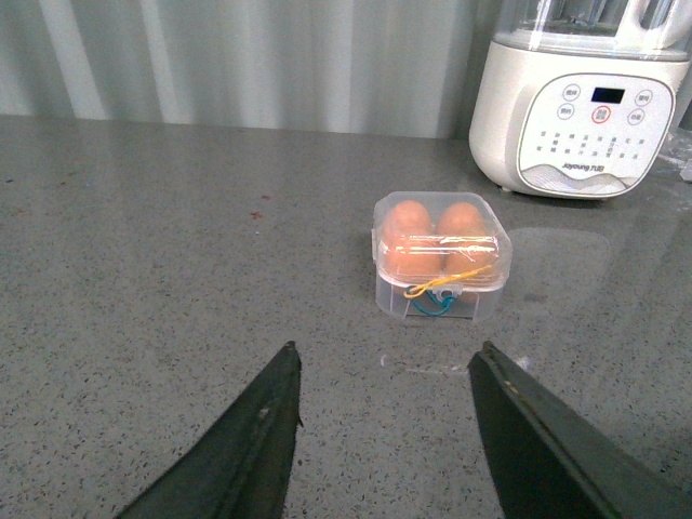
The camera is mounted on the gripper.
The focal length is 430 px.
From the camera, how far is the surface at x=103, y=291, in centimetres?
~34 cm

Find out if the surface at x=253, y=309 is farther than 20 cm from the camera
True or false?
true

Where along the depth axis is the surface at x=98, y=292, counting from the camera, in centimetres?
~34 cm

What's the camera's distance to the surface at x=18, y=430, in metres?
~0.23 m

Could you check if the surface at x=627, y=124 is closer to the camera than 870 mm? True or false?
true

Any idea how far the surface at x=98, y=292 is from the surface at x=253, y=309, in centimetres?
~12 cm

